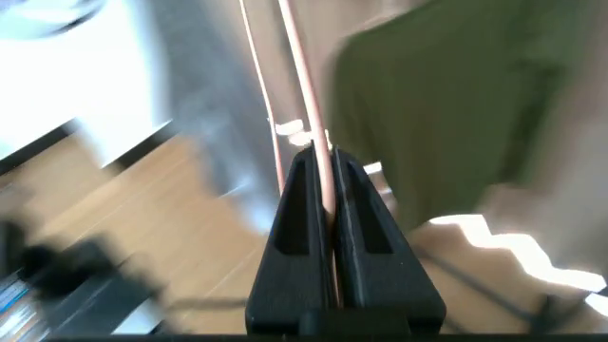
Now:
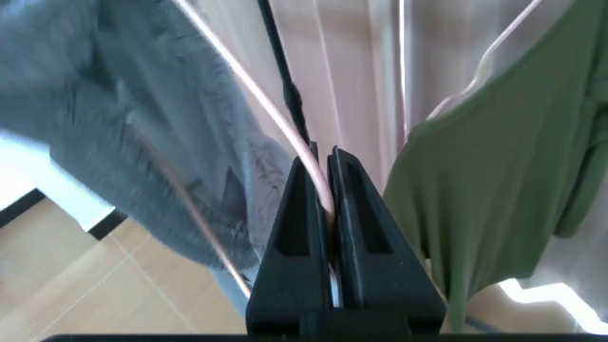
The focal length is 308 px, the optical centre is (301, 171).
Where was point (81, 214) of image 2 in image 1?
[104, 146]
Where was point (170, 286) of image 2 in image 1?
[180, 215]
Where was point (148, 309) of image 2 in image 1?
[160, 231]
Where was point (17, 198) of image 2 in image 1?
[47, 129]
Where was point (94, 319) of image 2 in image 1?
[113, 236]
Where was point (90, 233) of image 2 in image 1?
[112, 165]
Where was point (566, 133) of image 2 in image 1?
[496, 75]
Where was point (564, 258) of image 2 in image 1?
[519, 208]
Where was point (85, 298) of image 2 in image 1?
[106, 219]
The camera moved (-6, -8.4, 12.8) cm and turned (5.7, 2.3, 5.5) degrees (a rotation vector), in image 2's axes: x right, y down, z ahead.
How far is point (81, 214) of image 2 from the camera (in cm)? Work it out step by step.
Match in image 1: (104, 146)
Lens distortion: small
Without the rotation = (104, 146) rotated by (-5.7, -2.3, -5.5) degrees = (86, 196)
Disparity in y = 196 - 214 = -18 px
Pixels from centre = 196 - 171 = 25 px
Depth = (focal length * move down - pixels from centre * move ahead) / disparity = (308 * (-8.4) - 25 * 12.8) / (-18) = (-2587.2 - 320) / (-18) = -2907.2 / (-18) = 161.5 cm
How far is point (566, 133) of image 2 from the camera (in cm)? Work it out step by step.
Match in image 1: (496, 75)
Lens distortion: small
Without the rotation = (496, 75) rotated by (-5.7, -2.3, -5.5) degrees = (466, 93)
Disparity in x = 466 - 566 = -100 px
Pixels from centre = 466 - 301 = 165 px
Depth = (focal length * move right - pixels from centre * move ahead) / disparity = (308 * (-6) - 165 * 12.8) / (-100) = (-1848 - 2112) / (-100) = -3960 / (-100) = 39.6 cm
